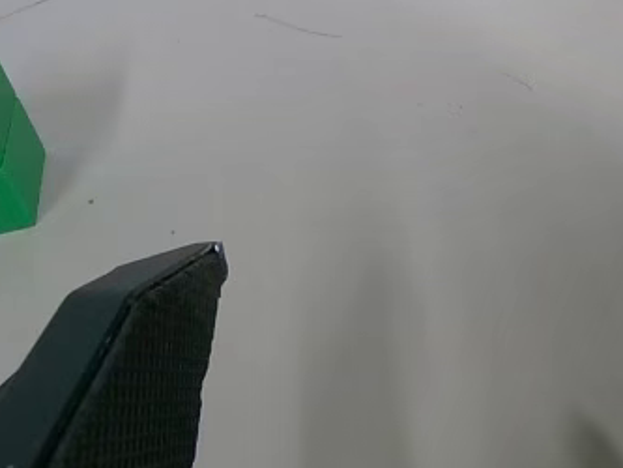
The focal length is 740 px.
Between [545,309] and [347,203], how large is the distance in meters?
0.055

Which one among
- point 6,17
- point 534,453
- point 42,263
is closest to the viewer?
point 534,453

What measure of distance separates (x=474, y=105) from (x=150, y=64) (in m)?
0.100

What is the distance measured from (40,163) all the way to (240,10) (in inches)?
3.43

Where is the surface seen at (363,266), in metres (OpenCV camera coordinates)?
(0.012, 0.007, 0.161)

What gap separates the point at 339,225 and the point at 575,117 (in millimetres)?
71

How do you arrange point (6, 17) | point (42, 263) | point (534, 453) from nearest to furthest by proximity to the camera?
1. point (534, 453)
2. point (42, 263)
3. point (6, 17)

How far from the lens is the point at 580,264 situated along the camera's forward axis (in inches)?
5.92

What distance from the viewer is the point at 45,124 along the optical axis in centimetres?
21.7

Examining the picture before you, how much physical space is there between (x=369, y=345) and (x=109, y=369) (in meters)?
0.081

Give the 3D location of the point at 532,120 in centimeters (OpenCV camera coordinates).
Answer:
(5.8, -3.0, 18.8)

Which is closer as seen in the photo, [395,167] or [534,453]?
[534,453]

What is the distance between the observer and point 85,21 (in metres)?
0.257

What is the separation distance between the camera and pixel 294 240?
0.558 ft

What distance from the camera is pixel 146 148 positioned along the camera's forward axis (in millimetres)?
204

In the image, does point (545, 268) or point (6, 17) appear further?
point (6, 17)

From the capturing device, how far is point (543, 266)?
0.500 feet

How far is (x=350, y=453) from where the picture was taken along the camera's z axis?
0.129m

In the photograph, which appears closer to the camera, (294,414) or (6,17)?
(294,414)

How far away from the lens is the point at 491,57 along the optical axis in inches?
8.31

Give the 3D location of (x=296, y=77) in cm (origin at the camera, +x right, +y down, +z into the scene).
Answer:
(-0.4, -4.5, 21.7)

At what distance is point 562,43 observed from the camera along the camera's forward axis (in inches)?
8.36

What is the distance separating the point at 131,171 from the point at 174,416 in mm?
124
